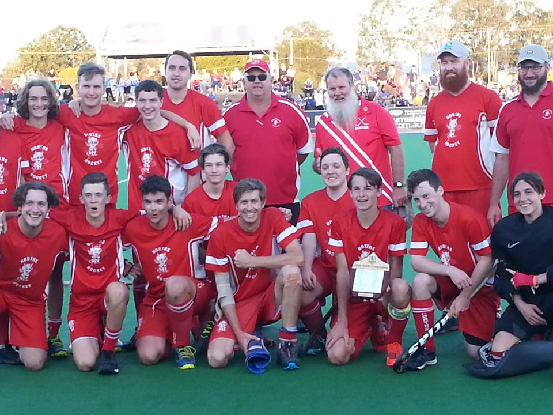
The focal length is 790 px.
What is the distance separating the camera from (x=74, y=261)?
5202 mm

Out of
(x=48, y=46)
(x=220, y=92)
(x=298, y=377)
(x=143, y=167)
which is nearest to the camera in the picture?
(x=298, y=377)

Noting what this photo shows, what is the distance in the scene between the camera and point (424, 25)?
58290 millimetres

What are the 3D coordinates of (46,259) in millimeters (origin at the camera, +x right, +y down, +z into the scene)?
(-1486, 333, 5089)

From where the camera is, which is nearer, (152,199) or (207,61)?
(152,199)

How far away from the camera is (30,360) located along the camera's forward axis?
4.95m

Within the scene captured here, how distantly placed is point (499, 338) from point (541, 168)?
125 centimetres

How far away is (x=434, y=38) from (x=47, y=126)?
5448cm

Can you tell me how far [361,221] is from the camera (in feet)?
16.9

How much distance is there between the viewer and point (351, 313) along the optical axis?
16.9 ft

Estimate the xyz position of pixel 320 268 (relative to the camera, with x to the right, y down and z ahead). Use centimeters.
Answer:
(30, 42, 542)

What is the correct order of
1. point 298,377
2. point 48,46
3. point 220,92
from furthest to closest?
point 48,46 → point 220,92 → point 298,377

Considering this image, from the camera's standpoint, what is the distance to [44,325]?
5.12 metres

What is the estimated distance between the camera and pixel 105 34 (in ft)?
155

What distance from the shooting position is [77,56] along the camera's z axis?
190 ft

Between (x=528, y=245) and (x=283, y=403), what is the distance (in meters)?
1.72

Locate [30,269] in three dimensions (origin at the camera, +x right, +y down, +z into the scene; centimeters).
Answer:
(-158, 40, 508)

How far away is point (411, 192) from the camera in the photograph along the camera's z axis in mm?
5091

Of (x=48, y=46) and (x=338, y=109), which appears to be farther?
(x=48, y=46)

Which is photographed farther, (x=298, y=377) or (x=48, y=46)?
(x=48, y=46)

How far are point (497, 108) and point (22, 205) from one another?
3373 mm

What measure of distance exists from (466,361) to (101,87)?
3052 mm

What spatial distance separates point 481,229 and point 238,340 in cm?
168
